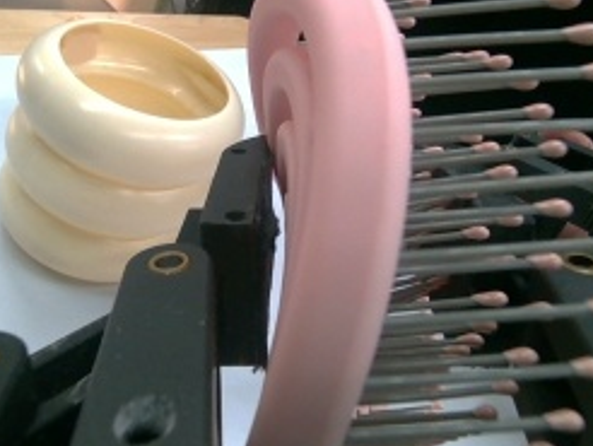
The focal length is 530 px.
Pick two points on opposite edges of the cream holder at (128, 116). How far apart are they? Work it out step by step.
Real span ≈ 12.5 cm
Edge pixels: (36, 256), (167, 37)
Span in the image = √((167 - 36)² + (256 - 37)²) = 255 px
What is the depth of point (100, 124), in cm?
20.4
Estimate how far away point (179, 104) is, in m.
0.287
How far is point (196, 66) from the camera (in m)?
0.272
